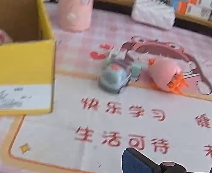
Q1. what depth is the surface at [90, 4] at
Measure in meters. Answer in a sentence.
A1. That's 0.541 m.

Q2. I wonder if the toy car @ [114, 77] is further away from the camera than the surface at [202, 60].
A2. No.

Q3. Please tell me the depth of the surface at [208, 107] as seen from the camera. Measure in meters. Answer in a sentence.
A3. The depth is 0.418 m.

